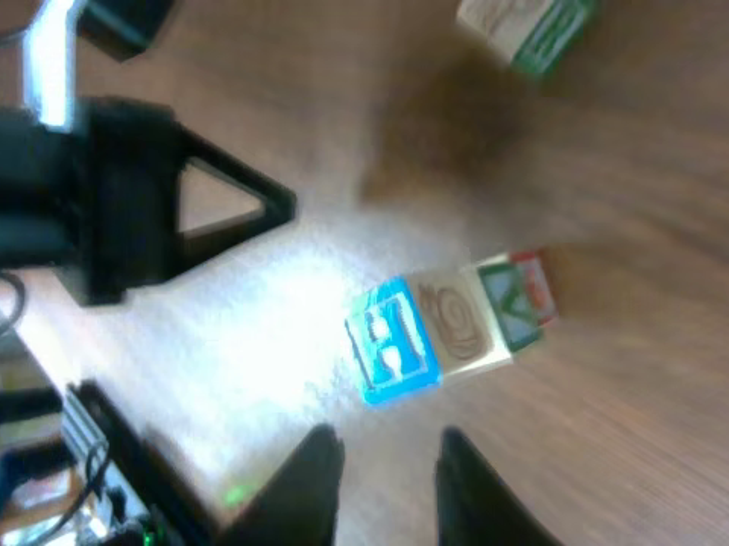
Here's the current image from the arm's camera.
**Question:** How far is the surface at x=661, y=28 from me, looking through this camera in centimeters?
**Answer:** 16.1 centimetres

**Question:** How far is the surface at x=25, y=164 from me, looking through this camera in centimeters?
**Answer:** 16.3 centimetres

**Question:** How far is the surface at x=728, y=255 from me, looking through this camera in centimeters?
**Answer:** 15.4 centimetres

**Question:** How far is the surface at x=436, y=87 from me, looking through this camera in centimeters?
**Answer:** 21.9 centimetres

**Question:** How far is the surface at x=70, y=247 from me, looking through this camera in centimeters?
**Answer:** 17.5 centimetres

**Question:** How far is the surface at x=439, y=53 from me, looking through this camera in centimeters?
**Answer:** 21.6 centimetres

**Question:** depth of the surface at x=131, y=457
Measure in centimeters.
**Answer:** 42.2 centimetres

